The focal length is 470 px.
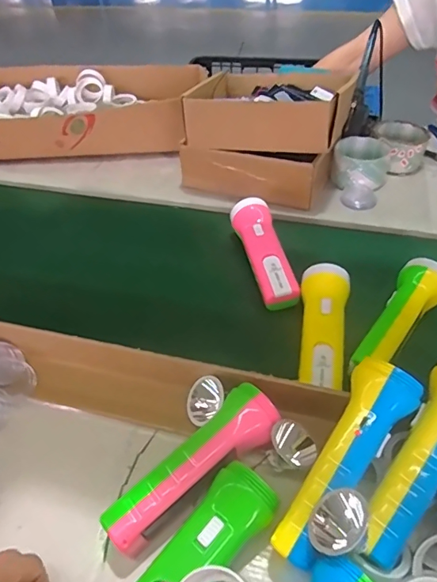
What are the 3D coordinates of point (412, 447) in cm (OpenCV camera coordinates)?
(13.9, 11.3, 33.6)

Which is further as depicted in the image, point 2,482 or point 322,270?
point 322,270

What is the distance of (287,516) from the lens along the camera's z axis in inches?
13.13

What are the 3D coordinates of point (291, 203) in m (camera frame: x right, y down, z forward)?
(0.103, -0.123, 0.657)

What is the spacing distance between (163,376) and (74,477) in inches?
4.58

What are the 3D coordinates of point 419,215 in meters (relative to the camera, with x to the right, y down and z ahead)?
(0.275, -0.104, 0.639)

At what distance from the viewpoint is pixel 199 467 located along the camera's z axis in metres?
0.361

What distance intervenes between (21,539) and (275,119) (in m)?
0.528

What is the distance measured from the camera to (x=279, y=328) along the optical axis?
53.5 cm

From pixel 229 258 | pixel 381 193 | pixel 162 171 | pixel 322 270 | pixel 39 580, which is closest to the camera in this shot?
pixel 39 580

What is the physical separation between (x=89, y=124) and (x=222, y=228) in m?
0.299

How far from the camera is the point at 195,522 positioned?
33.8 cm

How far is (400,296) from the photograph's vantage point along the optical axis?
19.40 inches

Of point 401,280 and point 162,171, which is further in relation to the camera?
point 162,171

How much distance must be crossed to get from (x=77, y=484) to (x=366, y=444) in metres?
0.244

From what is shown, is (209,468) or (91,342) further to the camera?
(91,342)

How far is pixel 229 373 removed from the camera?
41.8cm

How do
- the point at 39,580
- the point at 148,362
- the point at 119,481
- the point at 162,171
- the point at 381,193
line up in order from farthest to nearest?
the point at 162,171
the point at 381,193
the point at 148,362
the point at 119,481
the point at 39,580

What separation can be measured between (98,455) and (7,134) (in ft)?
1.914

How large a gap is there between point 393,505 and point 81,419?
0.917 ft

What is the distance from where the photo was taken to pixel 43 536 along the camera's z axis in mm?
372

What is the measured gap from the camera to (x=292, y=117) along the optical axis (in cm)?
58.6

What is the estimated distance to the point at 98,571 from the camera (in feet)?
1.167
